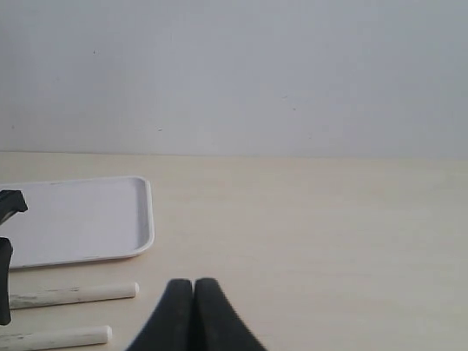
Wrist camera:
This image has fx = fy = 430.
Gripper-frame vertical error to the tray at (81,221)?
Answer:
Shift 149mm down.
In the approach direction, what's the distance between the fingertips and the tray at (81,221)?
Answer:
Roughly 393mm ahead of the tips.
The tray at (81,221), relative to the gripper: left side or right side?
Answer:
I'm going with left.
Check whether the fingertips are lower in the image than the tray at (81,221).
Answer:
Yes.
